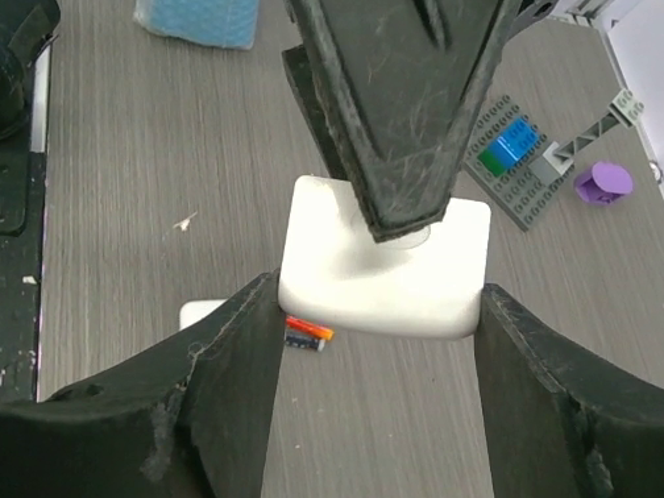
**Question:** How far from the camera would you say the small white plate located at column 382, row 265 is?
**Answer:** 5.3 inches

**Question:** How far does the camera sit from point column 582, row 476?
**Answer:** 2.5 inches

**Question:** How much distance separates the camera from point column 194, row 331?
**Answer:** 4.3 inches

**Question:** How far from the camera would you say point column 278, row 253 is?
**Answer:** 19.5 inches

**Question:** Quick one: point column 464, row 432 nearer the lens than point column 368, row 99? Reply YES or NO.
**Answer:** NO

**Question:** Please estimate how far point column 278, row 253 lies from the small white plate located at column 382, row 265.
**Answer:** 14.4 inches

